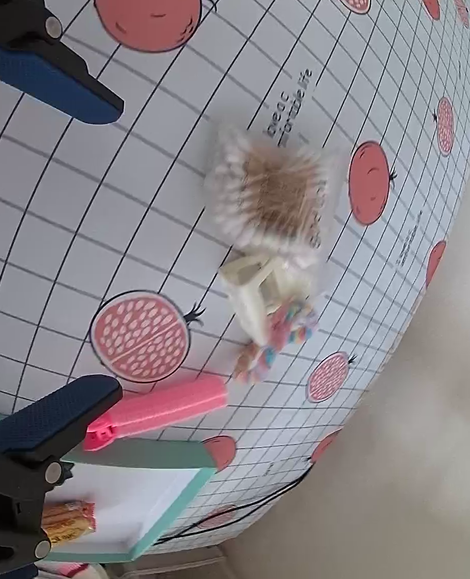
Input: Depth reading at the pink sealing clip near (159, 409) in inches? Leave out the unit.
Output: 7.6
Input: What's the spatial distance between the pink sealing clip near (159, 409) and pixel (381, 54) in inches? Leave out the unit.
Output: 13.0
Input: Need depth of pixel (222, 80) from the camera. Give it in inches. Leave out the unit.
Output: 5.9
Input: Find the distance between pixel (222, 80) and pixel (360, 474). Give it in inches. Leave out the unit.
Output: 20.8
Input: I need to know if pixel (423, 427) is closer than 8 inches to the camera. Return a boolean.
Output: False
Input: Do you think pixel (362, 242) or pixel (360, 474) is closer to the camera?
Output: pixel (362, 242)
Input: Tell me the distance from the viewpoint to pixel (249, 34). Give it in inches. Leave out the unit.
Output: 5.6
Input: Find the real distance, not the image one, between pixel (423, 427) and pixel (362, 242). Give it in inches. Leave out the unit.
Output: 12.3
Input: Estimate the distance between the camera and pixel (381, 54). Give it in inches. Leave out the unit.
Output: 7.8
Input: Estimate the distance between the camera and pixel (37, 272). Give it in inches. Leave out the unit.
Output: 5.6
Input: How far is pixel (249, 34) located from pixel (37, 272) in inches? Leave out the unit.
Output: 7.2
